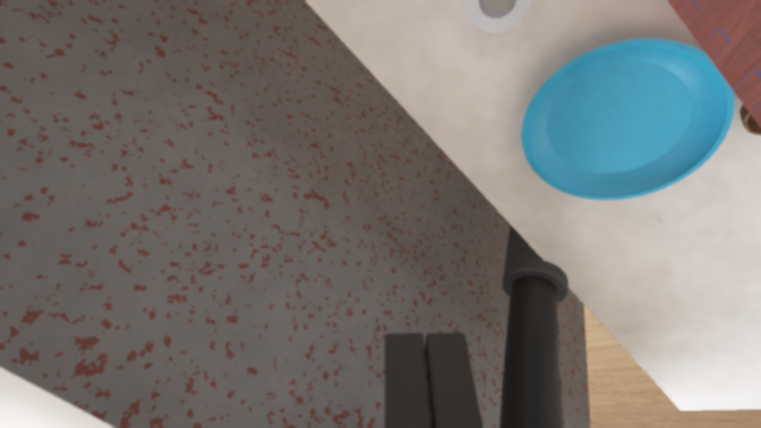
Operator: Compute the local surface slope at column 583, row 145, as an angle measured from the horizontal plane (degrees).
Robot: 0
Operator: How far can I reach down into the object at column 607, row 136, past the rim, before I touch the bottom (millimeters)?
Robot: 16
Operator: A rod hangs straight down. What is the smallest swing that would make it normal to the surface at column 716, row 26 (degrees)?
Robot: 90
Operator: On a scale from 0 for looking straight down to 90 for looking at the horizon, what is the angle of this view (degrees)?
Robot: 47
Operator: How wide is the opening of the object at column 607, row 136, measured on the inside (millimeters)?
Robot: 163
